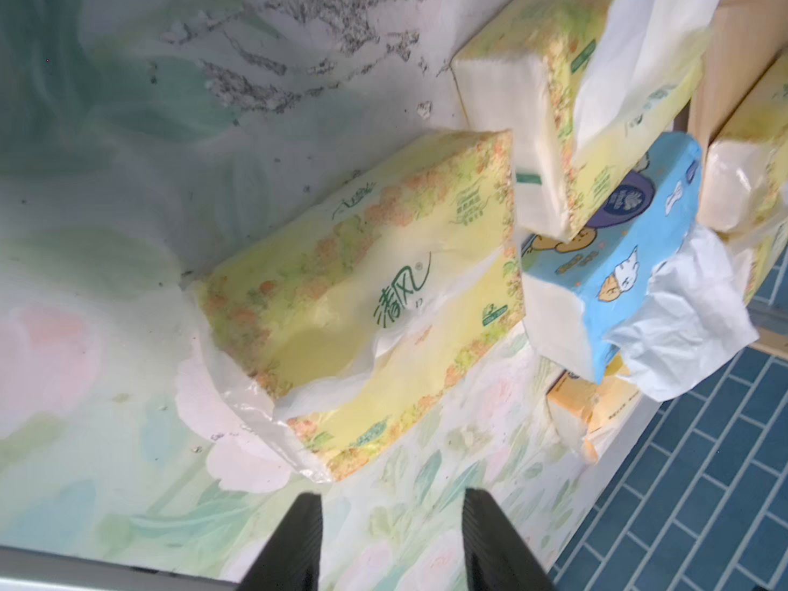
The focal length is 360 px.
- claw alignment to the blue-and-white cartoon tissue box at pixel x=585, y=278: 10.9 centimetres to the right; 0.2 centimetres up
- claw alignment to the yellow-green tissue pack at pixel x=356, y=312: 1.2 centimetres to the left; 2.7 centimetres up
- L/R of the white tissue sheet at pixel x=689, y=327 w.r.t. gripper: right
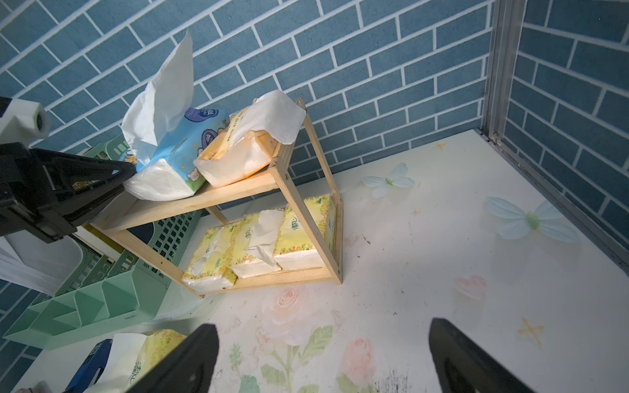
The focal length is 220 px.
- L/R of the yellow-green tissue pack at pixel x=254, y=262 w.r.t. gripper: left
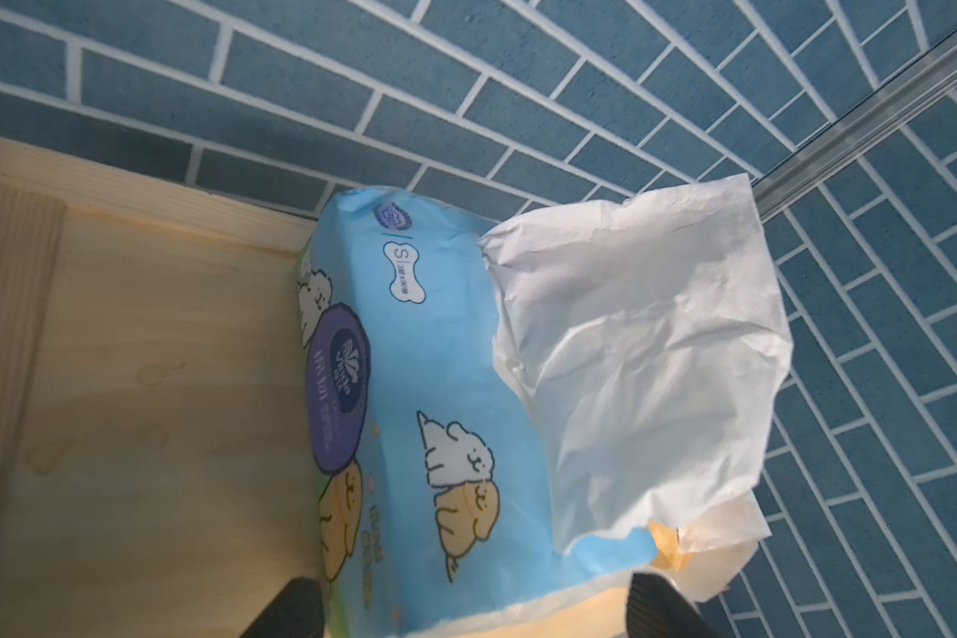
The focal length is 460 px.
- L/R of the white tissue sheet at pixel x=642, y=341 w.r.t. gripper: right
